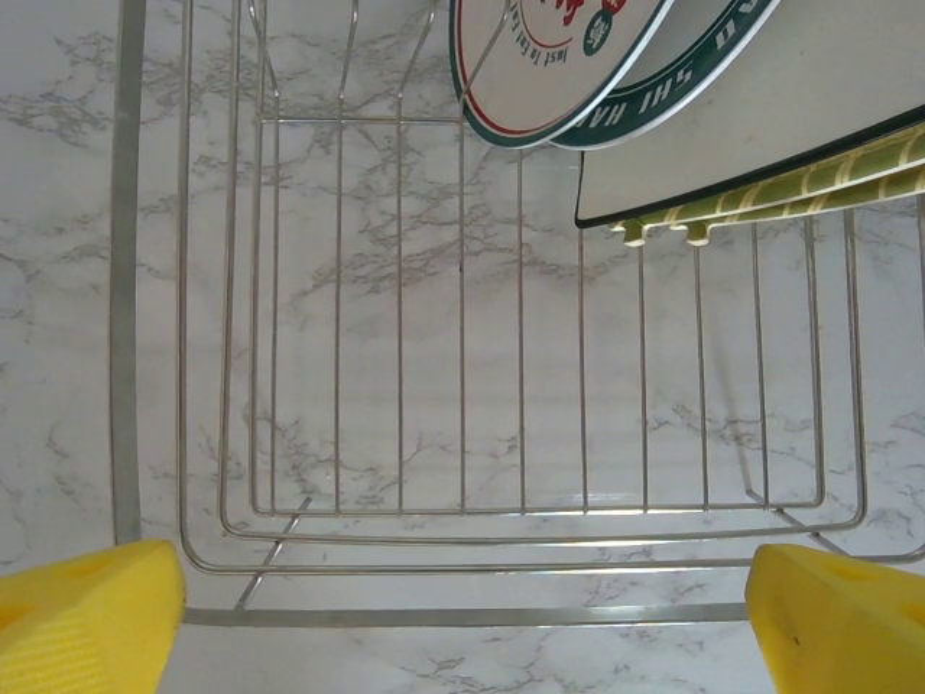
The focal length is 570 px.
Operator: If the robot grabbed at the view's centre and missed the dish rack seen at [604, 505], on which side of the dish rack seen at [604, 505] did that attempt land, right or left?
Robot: left
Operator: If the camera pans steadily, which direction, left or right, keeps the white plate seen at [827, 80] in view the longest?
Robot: right
